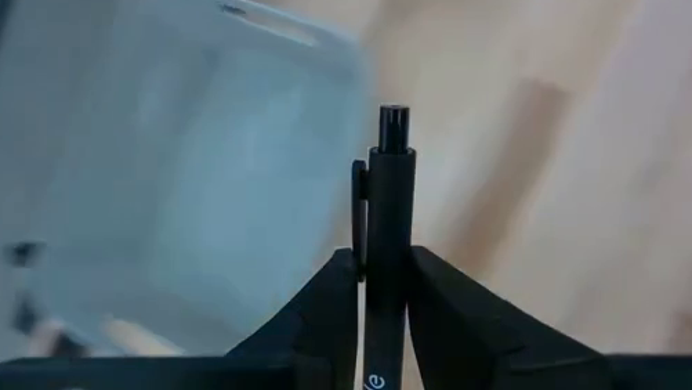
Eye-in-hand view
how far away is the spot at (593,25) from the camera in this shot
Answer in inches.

9.9 in.

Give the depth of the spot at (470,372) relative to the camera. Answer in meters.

0.067 m.

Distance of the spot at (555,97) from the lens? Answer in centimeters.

25.6 cm.

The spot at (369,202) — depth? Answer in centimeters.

10.1 cm.

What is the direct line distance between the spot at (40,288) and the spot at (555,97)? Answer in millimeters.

310 mm.

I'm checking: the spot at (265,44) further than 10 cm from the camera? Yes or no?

Yes.

